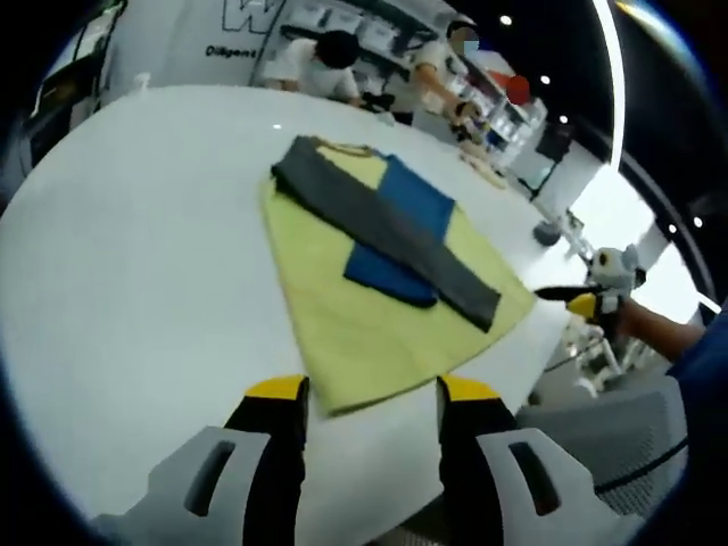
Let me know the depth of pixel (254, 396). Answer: 0.082 m
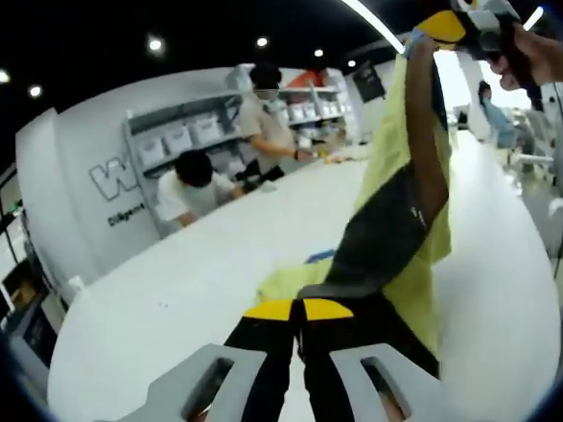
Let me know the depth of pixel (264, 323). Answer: 0.082 m
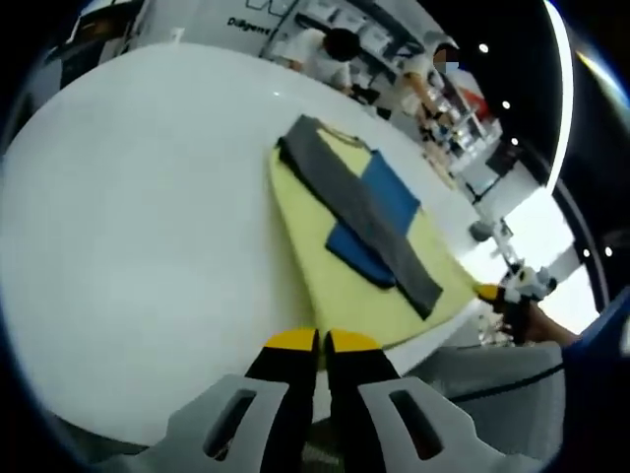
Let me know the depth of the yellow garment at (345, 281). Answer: 0.187 m
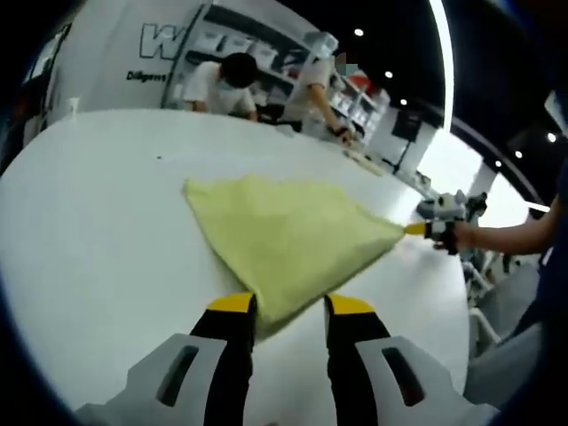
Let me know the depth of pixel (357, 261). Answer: 0.238 m
